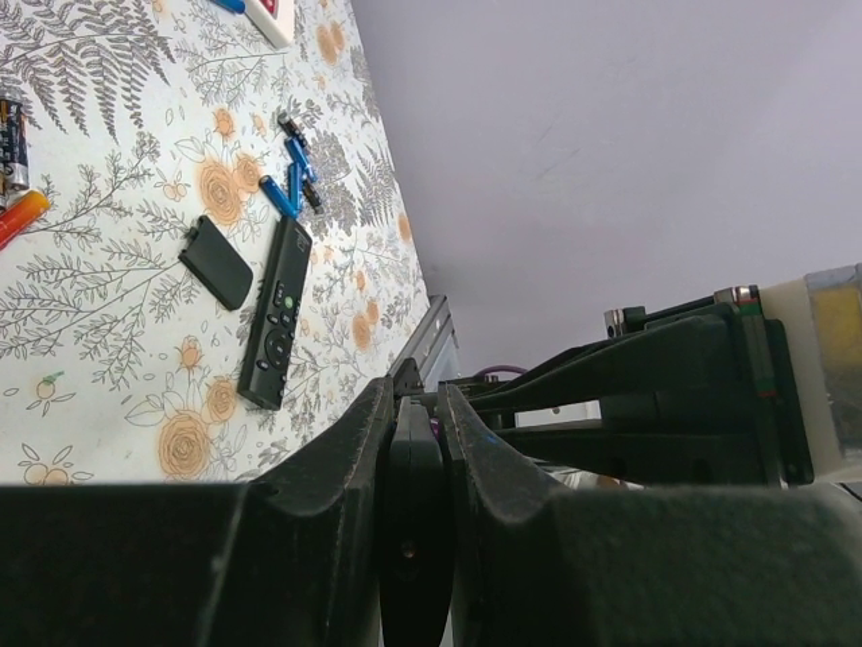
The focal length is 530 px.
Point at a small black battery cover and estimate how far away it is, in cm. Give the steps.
Pixel: (210, 256)
Edge pixels: (188, 232), (247, 295)
Size in the image = √((247 − 188)² + (295 − 232)²) = 86 px
Actual size ≈ 5.8 cm
Distance = focal length × actual size / size in the image = 530 × 5.8 / 86 = 35.7 cm
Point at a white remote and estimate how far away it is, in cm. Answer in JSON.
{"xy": [271, 26], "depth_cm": 42.9}
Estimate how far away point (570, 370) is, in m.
0.20
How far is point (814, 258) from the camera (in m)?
0.66
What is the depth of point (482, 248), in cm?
77.2
